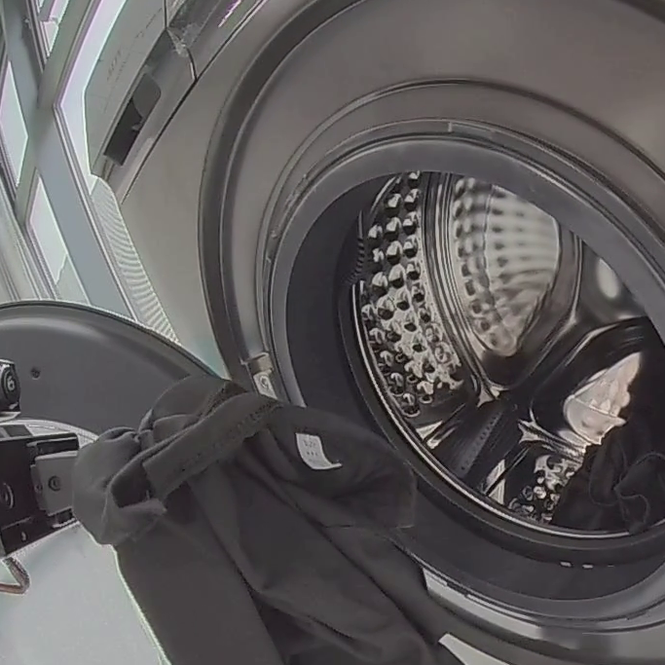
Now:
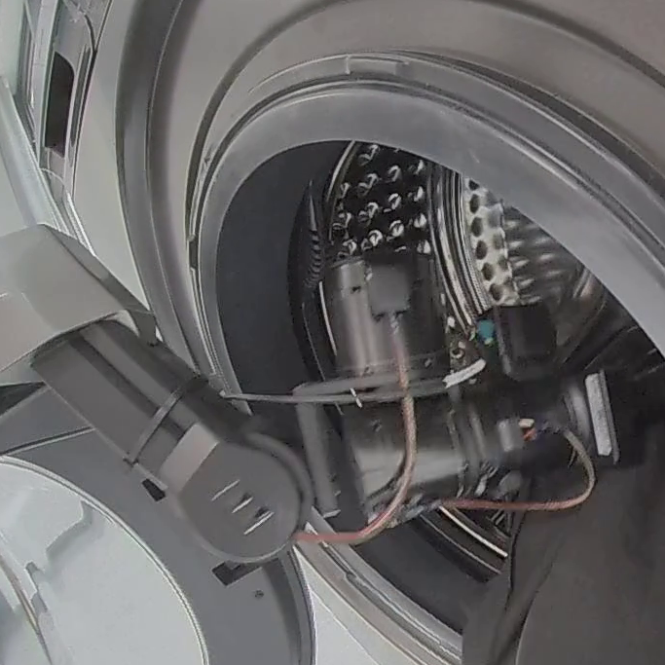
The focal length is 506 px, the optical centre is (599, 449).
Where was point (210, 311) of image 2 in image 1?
[267, 294]
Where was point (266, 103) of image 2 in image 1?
[359, 135]
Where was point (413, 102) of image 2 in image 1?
[479, 146]
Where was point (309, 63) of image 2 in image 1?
[401, 113]
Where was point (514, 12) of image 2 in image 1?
[548, 101]
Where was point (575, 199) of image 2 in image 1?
[579, 207]
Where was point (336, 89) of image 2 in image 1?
[421, 132]
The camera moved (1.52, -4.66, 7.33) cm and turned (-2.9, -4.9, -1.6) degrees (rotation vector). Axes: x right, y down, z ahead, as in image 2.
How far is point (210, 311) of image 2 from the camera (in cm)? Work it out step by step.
Same point in image 1: (267, 294)
Lens distortion: too large to triangulate
Depth ≈ 20.9 cm
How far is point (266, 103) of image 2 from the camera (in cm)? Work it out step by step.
Same point in image 1: (359, 135)
Lens distortion: too large to triangulate
Depth ≈ 11.8 cm
